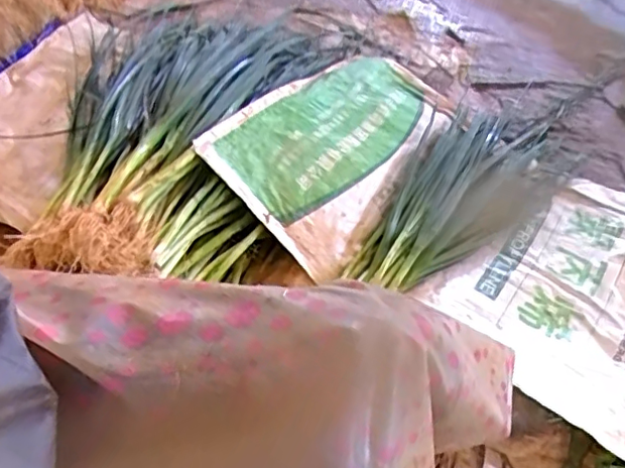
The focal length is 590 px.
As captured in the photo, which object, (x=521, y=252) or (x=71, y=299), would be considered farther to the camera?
(x=521, y=252)

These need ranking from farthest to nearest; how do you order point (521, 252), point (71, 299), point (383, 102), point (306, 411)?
point (383, 102) → point (521, 252) → point (71, 299) → point (306, 411)

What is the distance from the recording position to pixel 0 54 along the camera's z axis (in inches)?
46.97

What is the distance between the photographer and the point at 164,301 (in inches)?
15.48

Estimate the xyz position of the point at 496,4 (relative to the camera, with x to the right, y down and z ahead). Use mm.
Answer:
(523, -652, 1681)

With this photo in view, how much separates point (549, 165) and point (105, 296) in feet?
3.03

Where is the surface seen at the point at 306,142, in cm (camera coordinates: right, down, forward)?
(-0.9, -14.4, 93.2)

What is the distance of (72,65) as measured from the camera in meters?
1.22

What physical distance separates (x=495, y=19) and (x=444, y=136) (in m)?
0.49

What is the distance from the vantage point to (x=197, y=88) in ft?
3.18

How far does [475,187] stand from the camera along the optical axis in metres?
1.01

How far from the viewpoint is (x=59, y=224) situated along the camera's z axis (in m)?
0.71

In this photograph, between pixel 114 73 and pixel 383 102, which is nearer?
pixel 383 102

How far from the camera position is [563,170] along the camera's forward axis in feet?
3.56

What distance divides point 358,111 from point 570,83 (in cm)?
55.0

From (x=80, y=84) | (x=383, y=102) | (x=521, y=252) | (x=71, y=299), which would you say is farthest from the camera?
(x=80, y=84)

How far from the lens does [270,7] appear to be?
1.45 metres

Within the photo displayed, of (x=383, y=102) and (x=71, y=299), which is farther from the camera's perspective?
(x=383, y=102)

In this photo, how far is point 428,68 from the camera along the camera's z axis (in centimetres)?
133.4

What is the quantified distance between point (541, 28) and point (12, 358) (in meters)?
1.55

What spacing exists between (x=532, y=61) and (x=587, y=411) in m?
0.83

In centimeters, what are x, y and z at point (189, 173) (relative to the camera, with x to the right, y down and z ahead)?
(-17.5, -8.5, 83.5)

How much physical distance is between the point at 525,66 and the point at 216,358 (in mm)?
1198
